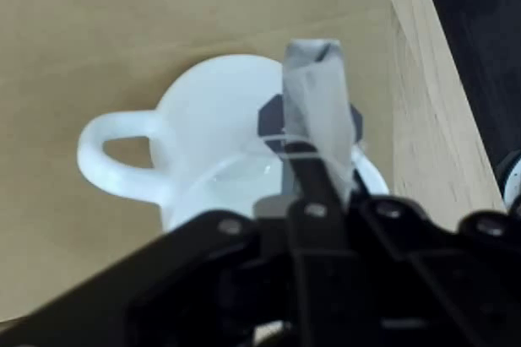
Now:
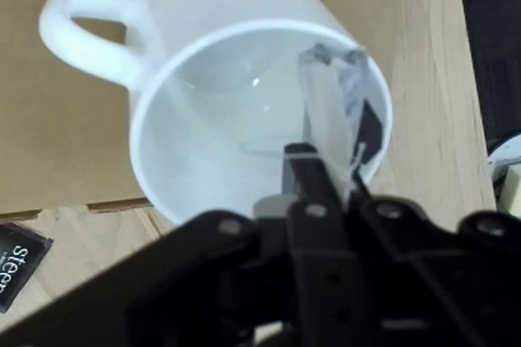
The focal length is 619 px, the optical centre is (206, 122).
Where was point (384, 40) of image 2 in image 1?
[382, 111]
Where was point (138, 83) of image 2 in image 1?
[168, 199]
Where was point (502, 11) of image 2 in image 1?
[503, 26]
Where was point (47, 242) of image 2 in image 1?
hidden
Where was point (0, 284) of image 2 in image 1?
out of view
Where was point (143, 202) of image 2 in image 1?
hidden
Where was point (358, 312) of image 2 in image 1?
on the gripper
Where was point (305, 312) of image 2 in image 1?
on the gripper
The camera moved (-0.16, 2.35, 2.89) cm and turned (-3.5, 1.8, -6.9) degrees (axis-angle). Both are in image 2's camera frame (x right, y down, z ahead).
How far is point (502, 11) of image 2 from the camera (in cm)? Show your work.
Match in image 1: (503, 26)
Lens distortion: small
Without the rotation = (503, 26) rotated by (3.5, -1.8, 6.9) degrees = (494, 24)
Disparity in y = 24 − 11 = 13 px
Pixels from centre = 24 − 122 = -98 px
Depth = (focal length × move down − pixels from centre × move ahead) ÷ disparity = (619 × 2.35 − (-98) × 2.89) ÷ 13 = (1454.65 − (-283.22)) ÷ 13 = 1737.87 ÷ 13 = 133.7 cm
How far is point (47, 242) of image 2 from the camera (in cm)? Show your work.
Match in image 1: hidden, so can't triangulate
Depth by eye ≈ 40.8 cm
